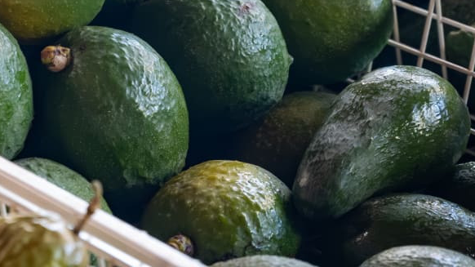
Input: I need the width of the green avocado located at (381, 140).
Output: approximately 6.1 cm
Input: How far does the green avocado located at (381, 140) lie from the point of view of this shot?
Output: approximately 73.0 cm
